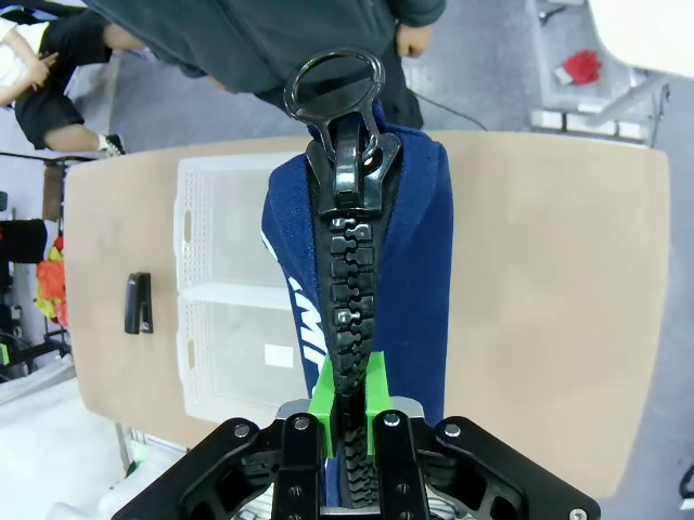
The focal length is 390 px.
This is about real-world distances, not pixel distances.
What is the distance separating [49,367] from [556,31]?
10.458ft

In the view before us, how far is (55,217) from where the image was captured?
5.821 ft

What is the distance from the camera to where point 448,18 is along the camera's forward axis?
133.9cm

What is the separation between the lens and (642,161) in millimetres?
464

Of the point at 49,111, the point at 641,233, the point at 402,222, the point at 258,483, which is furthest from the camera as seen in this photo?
the point at 49,111

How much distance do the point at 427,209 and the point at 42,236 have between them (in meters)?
2.13

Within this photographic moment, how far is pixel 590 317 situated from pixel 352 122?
0.54 meters

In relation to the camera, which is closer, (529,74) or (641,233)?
(641,233)

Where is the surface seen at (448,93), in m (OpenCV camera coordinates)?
(0.385, -0.661, 1.379)

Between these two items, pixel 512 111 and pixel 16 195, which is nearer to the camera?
pixel 512 111

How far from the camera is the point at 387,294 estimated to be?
13.3 centimetres

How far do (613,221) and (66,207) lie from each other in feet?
3.53

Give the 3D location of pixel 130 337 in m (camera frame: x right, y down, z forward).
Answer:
(-0.449, 0.148, 0.719)

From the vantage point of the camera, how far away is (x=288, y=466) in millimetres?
89

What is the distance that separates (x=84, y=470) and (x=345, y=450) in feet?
7.53

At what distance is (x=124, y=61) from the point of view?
1703mm

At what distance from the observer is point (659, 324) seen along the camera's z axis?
0.48 metres

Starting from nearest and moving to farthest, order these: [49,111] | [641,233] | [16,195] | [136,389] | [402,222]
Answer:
[402,222] → [641,233] → [136,389] → [49,111] → [16,195]

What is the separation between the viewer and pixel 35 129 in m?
1.23

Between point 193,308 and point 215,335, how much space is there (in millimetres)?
72

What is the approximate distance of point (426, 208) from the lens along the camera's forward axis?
128mm

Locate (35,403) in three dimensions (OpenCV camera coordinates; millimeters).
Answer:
(-1593, 701, 1457)

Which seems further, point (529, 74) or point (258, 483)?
point (529, 74)
